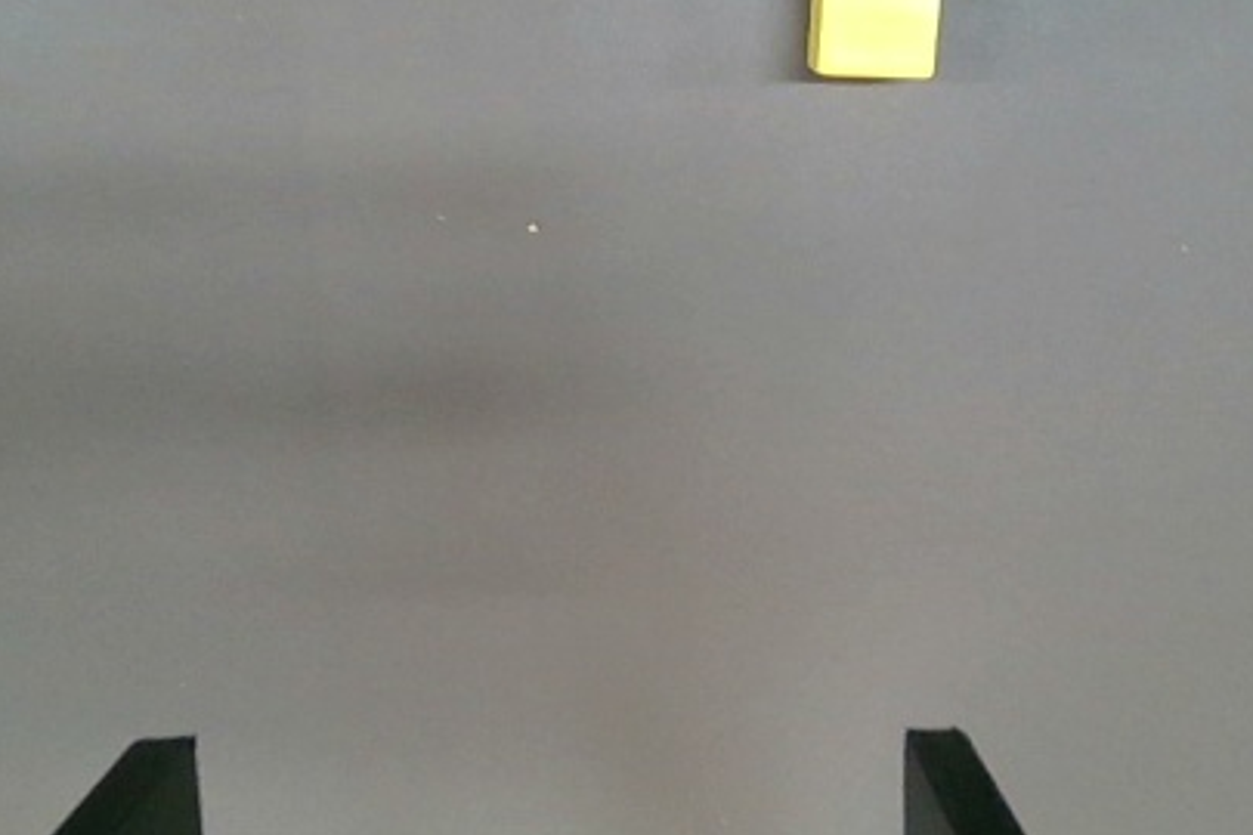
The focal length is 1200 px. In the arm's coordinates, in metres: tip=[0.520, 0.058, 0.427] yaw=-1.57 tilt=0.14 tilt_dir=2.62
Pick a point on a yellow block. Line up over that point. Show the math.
Yellow block: pixel (877, 7)
Going straight down, the gripper lands at: (665, 230)
Gap right in the picture ≈ 0.092 m
Gap up in the picture ≈ 0.104 m
Picture right, in the arm's axes = (cos(yaw), sin(yaw)) = (cos(-1.57), sin(-1.57)) = (0.001, -1.000)
Picture up, in the arm's axes = (-sin(yaw), cos(yaw)) = (1.000, 0.001)
Move = gap right * picture right + gap up * picture up = 0.092 * (0.001, -1.000) + 0.104 * (1.000, 0.001) = (0.104, -0.092) m
New position = tip + move = (0.520, 0.058) + (0.104, -0.092) = (0.624, -0.034) m
Length of the move = sqrt(0.104^2 + (-0.092)^2) = 0.139 m
Already lined up (within 0.02 m)? 0.139 >= 0.02, so no
